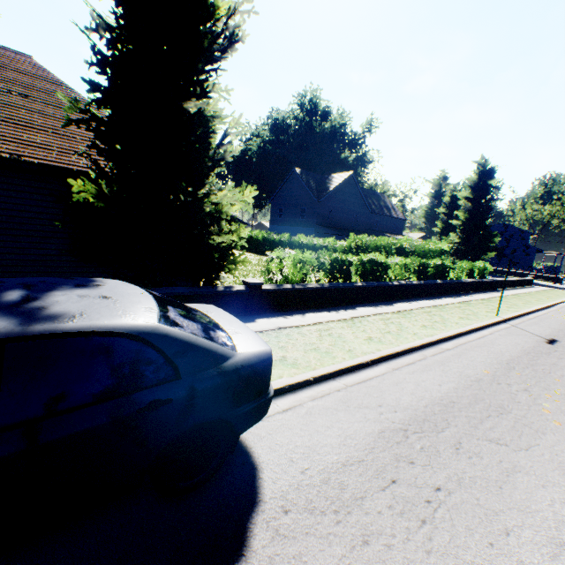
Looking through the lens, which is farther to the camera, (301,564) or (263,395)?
(263,395)

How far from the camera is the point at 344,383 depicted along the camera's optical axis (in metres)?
4.73

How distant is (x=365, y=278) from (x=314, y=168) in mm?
46235

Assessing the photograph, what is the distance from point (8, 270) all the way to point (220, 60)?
26.4ft

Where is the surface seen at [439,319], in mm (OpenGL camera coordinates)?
(5239, -1225, -9445)

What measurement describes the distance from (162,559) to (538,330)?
1249cm

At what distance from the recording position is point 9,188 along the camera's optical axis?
7.38m

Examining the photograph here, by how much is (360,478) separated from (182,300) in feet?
16.8

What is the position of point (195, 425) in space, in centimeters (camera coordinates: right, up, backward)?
(-72, -119, -234)

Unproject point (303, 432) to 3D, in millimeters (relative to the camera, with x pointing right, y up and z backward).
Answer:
(253, -1825, -3445)

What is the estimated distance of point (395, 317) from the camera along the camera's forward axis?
29.7ft

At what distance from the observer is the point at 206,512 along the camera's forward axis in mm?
2350

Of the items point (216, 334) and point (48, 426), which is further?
point (216, 334)

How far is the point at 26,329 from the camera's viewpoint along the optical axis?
1746 mm

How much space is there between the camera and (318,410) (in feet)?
12.9

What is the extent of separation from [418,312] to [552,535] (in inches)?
317

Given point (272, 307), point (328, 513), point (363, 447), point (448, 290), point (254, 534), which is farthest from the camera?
point (448, 290)

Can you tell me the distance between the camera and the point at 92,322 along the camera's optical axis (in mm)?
1969

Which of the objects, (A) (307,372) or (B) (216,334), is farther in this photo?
(A) (307,372)

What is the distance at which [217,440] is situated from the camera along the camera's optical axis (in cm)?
258

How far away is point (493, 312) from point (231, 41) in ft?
43.2

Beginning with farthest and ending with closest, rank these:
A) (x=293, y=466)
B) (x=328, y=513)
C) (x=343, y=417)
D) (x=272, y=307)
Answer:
(x=272, y=307) → (x=343, y=417) → (x=293, y=466) → (x=328, y=513)

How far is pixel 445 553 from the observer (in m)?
2.23
